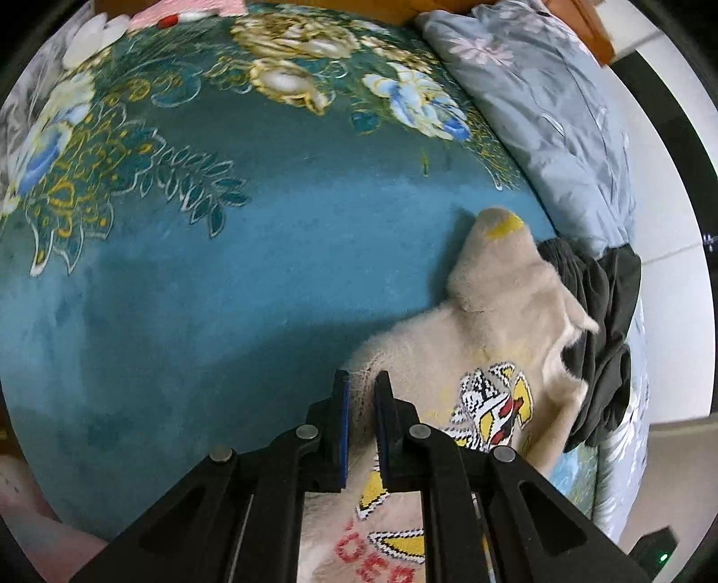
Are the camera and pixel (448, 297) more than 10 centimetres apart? yep
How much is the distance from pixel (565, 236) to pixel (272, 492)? 60.4 centimetres
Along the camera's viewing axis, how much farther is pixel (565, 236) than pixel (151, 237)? 26.8 centimetres
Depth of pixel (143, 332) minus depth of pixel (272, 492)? 9.4 centimetres
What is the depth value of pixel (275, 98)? 22.8 centimetres
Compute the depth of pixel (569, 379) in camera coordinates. 30.0 centimetres
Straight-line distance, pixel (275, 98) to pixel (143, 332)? 26.6 centimetres
